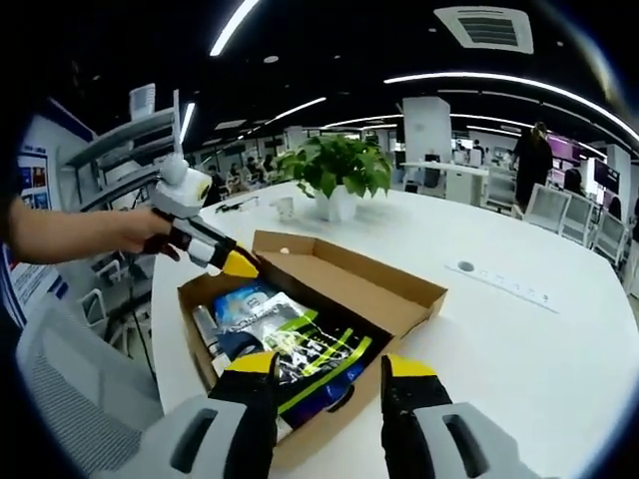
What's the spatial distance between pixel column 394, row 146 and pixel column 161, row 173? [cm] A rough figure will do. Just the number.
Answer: 617
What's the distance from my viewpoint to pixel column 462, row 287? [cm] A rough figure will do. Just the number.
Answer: 34
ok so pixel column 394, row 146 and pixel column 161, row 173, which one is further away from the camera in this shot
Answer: pixel column 394, row 146
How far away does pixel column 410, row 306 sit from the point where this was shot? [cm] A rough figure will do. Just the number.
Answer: 28
